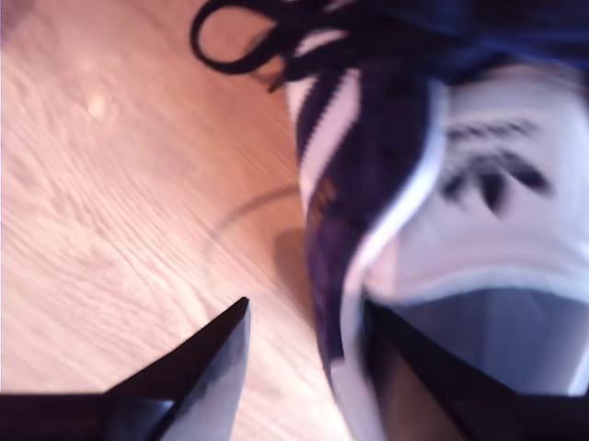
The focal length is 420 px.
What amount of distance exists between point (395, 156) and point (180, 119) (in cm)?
10.7

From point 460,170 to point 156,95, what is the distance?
126mm

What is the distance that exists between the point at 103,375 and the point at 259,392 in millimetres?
72

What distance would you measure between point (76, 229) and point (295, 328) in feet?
0.343

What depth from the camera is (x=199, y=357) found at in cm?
9.2

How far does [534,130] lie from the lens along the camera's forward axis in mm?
92

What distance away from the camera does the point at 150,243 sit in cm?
18.1

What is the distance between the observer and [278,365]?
19.8cm

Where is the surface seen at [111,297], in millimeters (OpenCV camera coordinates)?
(-83, 34, 185)

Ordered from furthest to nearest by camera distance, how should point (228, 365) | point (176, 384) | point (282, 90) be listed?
point (282, 90) > point (228, 365) > point (176, 384)

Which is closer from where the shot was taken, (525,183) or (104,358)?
(525,183)

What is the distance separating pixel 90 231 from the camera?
17.8 centimetres

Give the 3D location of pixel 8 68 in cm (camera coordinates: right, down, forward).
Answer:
(-11.3, -5.9, 16.2)

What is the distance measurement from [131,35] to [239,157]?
6.2 centimetres

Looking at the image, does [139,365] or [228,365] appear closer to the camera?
[228,365]

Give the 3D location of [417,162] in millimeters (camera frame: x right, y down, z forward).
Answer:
(26, -13, 92)

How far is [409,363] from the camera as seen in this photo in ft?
0.299

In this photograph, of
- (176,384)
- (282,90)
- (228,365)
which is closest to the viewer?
(176,384)

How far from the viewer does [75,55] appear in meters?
0.164

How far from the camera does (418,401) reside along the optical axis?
3.46 inches

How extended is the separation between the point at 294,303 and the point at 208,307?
0.039 meters

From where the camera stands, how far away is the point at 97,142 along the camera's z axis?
17.1 cm

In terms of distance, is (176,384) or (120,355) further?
(120,355)
